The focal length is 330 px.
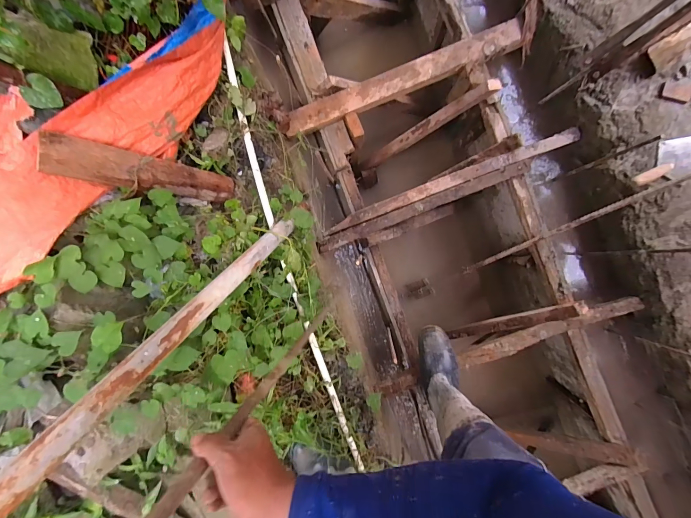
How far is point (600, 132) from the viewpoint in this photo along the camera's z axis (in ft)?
3.386

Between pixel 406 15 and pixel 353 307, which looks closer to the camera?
pixel 353 307

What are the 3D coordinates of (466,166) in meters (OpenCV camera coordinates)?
(0.429, -0.330, 1.173)

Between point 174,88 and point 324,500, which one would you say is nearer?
point 324,500

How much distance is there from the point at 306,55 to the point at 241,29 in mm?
256

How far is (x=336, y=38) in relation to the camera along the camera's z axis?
5.040 feet

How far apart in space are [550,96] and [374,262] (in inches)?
30.71

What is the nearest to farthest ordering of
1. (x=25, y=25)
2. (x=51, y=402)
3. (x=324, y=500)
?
(x=324, y=500)
(x=51, y=402)
(x=25, y=25)

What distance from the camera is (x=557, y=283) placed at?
1.137 metres

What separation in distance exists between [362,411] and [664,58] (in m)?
1.358

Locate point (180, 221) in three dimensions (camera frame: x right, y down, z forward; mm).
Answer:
(-402, -92, 801)

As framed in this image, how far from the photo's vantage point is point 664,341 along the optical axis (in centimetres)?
106.7

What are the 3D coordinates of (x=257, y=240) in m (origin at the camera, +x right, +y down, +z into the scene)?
(-0.238, -0.050, 0.890)

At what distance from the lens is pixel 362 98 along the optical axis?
111.5cm

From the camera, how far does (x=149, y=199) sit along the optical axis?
2.641 ft

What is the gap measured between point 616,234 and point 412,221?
0.653 metres

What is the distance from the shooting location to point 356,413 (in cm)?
102.4

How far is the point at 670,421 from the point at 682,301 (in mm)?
463

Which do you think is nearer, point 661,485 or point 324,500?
point 324,500

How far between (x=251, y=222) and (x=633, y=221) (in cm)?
117.5

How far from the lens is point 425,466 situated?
1.133ft

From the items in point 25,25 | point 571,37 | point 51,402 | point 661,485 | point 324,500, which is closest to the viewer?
point 324,500

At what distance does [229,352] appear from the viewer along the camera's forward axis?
74.8cm
